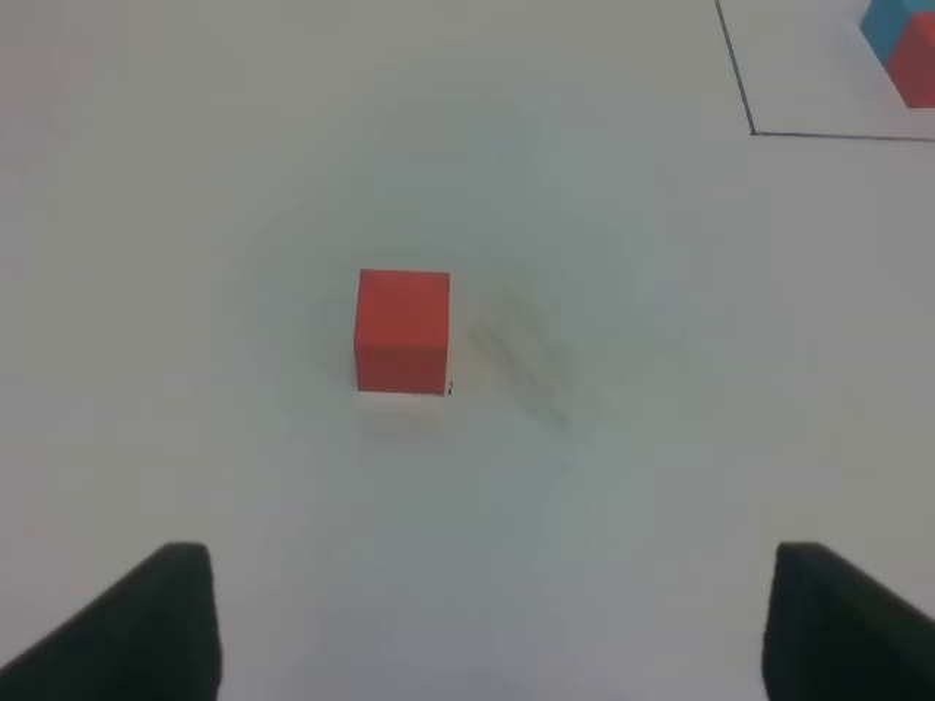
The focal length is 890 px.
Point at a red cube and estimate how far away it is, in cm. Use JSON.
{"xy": [401, 332], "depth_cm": 35.9}
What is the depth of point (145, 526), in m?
0.357
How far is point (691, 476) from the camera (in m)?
0.382
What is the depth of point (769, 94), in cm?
52.6
